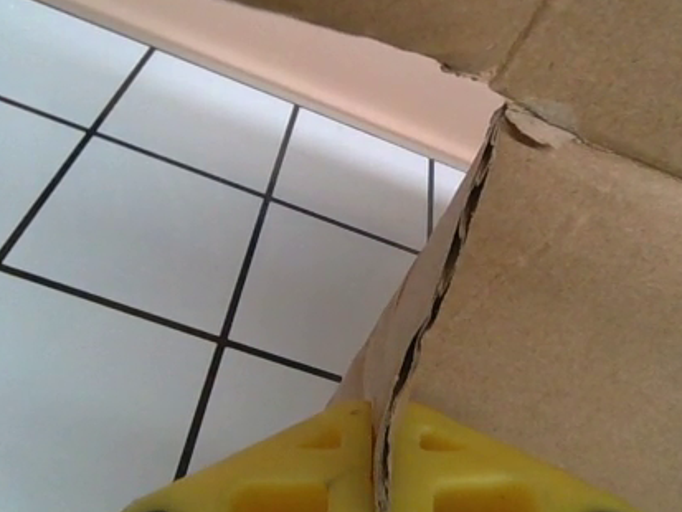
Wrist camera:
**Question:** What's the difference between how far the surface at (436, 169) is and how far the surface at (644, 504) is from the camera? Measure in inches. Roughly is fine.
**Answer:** 13 in

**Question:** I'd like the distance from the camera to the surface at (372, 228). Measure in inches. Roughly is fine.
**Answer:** 15 in

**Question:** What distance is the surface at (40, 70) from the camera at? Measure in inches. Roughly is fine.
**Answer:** 14 in

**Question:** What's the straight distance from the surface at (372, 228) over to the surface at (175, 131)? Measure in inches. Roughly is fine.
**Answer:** 5 in

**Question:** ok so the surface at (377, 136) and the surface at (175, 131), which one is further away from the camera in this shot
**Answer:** the surface at (377, 136)

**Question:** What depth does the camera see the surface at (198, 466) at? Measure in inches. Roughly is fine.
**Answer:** 10 in

